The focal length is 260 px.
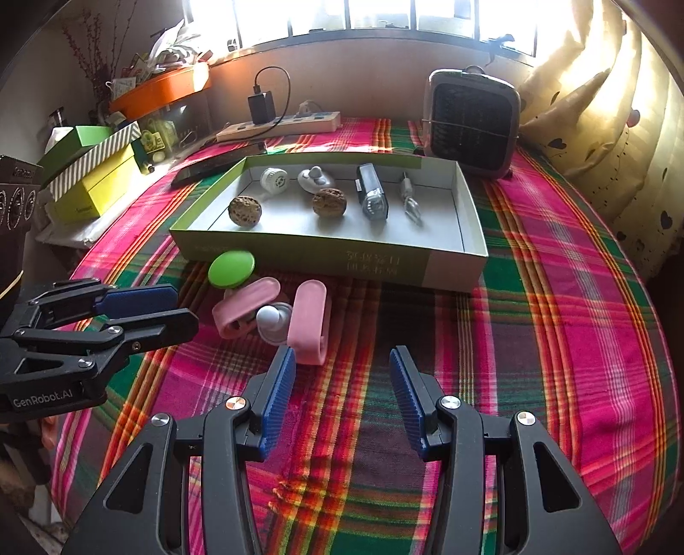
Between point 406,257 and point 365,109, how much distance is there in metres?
0.511

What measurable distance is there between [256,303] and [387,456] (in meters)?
0.110

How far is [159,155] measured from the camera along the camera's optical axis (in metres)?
0.471

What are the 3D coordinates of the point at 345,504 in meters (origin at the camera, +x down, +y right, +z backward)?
(0.103, 0.002, -0.093)

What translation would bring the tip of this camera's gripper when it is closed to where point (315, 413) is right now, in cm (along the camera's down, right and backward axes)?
(3.0, -1.4, 0.4)

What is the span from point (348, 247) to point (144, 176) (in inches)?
22.05

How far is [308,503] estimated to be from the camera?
9.3 centimetres

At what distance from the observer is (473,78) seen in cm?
19.3

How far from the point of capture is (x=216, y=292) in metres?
0.185

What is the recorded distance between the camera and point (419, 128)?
16.70 inches

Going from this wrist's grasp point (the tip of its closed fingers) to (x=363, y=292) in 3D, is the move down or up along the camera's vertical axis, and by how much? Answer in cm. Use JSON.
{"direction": "up", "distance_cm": 3.2}

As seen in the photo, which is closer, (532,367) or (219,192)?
(532,367)

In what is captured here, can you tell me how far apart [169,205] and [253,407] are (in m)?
0.340

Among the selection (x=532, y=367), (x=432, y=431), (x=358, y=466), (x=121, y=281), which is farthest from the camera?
(x=121, y=281)

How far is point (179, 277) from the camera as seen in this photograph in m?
0.200

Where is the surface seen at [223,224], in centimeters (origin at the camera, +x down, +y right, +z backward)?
(-6.1, -11.6, -23.8)

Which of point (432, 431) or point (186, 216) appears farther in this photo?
point (186, 216)

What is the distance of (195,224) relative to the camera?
8.39 inches

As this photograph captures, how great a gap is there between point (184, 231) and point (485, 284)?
0.233 m

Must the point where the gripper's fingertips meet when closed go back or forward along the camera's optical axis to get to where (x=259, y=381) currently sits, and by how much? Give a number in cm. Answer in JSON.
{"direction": "back", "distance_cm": 4.0}

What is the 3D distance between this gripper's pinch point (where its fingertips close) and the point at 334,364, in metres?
0.017

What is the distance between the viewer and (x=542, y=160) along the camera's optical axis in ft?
1.169

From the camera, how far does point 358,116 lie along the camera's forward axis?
50.8 cm

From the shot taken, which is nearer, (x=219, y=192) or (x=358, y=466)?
(x=358, y=466)

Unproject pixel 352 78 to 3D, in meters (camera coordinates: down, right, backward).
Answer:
(-0.457, 0.028, -0.445)

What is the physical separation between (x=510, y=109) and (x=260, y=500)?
389 millimetres

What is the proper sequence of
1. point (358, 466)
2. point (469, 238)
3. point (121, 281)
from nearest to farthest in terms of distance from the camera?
point (358, 466) → point (469, 238) → point (121, 281)
